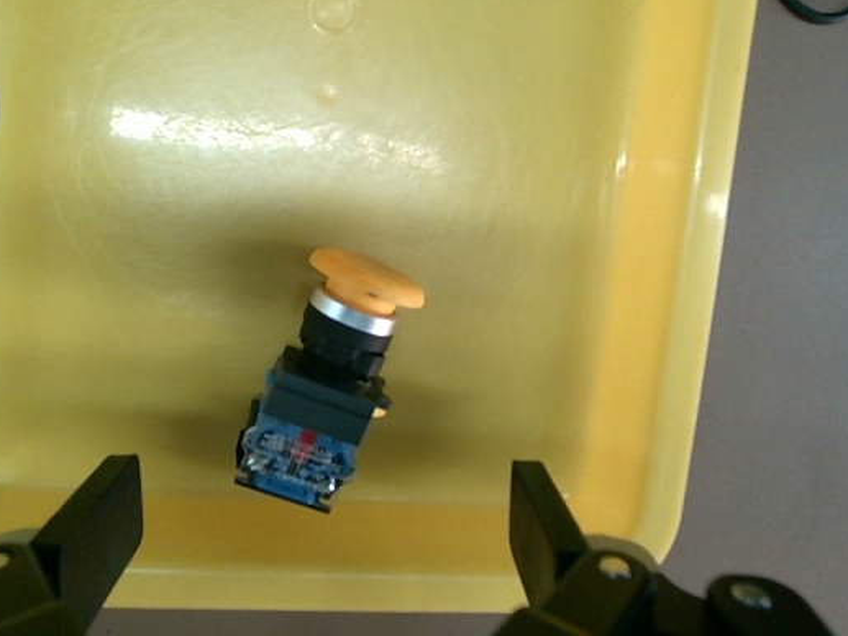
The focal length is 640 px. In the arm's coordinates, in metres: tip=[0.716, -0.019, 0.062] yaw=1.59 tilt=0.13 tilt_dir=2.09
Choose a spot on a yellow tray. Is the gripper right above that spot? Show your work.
Yellow tray: at (174, 46)
Spot straight below the gripper: (324, 431)
Gap right in the image ≈ -0.046 m
Gap up in the image ≈ 0.123 m
Image right, in the arm's axes = (cos(yaw), sin(yaw)) = (cos(1.59), sin(1.59)) = (-0.019, 1.000)
Image up, in the arm's axes = (-sin(yaw), cos(yaw)) = (-1.000, -0.019)
Move = gap right × image right + gap up × image up = -0.046 × (-0.019, 1.000) + 0.123 × (-1.000, -0.019) = (-0.122, -0.048) m
Goal = tip + move = (0.716, -0.019) + (-0.122, -0.048) = (0.594, -0.067) m
Distance to move = √((-0.122)² + (-0.048)²) = 0.131 m
Lined up (within 0.02 m)? 0.131 ≥ 0.02, so no
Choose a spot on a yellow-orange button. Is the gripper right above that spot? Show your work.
Yellow-orange button: at (327, 374)
Spot straight below the gripper: (324, 431)
Gap right in the image ≈ 0.001 m
Gap up in the image ≈ 0.017 m
Image right, in the arm's axes = (cos(yaw), sin(yaw)) = (cos(1.59), sin(1.59)) = (-0.019, 1.000)
Image up, in the arm's axes = (-sin(yaw), cos(yaw)) = (-1.000, -0.019)
Move = gap right × image right + gap up × image up = 0.001 × (-0.019, 1.000) + 0.017 × (-1.000, -0.019) = (-0.017, 0.001) m
Goal = tip + move = (0.716, -0.019) + (-0.017, 0.001) = (0.699, -0.018) m
Distance to move = √((-0.017)² + 0.001²) = 0.017 m
Lined up (within 0.02 m)? 0.017 < 0.02, so yes
